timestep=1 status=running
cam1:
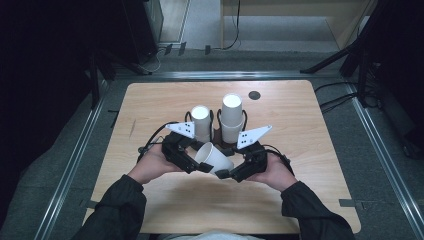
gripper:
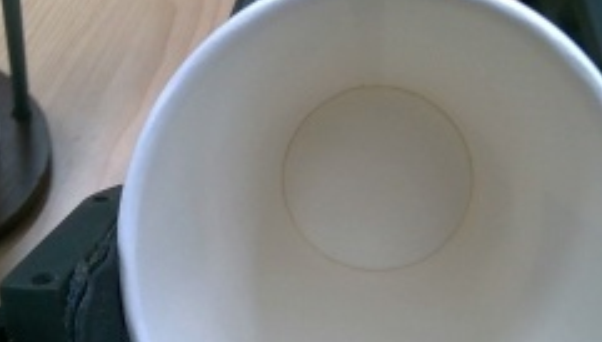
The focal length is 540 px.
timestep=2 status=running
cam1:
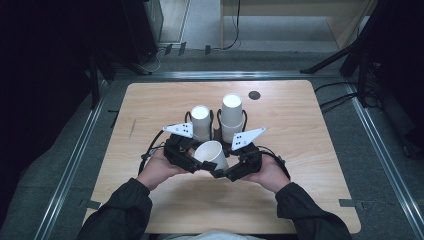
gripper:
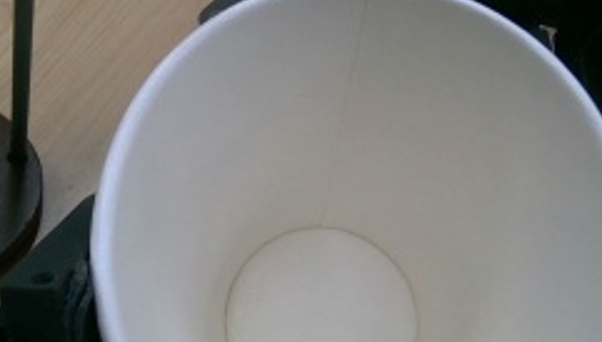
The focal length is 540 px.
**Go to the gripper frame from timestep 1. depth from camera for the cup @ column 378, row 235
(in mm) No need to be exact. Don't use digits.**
One hundred twenty-two millimetres.

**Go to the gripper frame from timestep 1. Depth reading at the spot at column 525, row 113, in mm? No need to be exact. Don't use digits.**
Eighty-five millimetres.

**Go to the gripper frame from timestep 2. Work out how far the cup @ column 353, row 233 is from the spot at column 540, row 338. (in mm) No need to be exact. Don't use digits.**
Forty-seven millimetres.

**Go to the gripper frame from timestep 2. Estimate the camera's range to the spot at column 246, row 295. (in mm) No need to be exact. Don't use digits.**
One hundred twenty-one millimetres.

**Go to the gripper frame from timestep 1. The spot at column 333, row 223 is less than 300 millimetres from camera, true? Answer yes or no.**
Yes.

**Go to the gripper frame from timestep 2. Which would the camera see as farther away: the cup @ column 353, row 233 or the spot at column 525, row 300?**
The cup @ column 353, row 233.

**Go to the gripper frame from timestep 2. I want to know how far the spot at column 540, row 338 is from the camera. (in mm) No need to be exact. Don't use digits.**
Seventy-seven millimetres.

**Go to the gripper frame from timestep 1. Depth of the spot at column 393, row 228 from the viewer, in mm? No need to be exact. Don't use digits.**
One hundred twenty-one millimetres.

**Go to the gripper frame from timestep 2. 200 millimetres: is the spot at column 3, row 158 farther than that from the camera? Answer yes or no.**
Yes.

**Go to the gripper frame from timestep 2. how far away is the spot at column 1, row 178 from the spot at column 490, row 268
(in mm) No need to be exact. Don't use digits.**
Two hundred sixteen millimetres.

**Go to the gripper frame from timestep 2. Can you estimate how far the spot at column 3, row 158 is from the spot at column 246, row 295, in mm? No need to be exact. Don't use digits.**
One hundred seventy-one millimetres.

